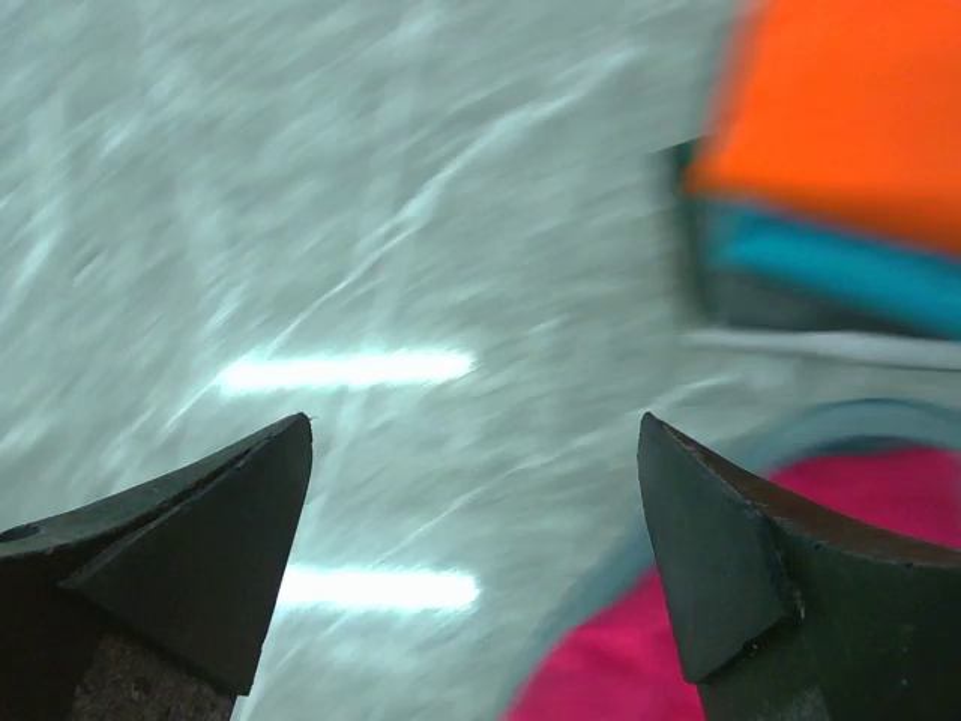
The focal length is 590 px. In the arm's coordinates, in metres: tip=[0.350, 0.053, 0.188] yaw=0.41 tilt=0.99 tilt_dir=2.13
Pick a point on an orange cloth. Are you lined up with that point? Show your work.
Orange cloth: at (835, 128)
Going straight down, the gripper lands at: (557, 423)
Error right in the image ≈ 0.114 m
Error up in the image ≈ 0.107 m
Image right, in the arm's axes = (cos(yaw), sin(yaw)) = (cos(0.41), sin(0.41)) = (0.917, 0.399)
Image up, in the arm's axes = (-sin(yaw), cos(yaw)) = (-0.399, 0.917)
Move = error right × image right + error up × image up = 0.114 × (0.917, 0.399) + 0.107 × (-0.399, 0.917) = (0.062, 0.144) m
Goal = tip + move = (0.350, 0.053) + (0.062, 0.144) = (0.412, 0.197) m
Length of the move = √(0.062² + 0.144²) = 0.157 m
Lined up (within 0.02 m)? 0.157 ≥ 0.02, so no
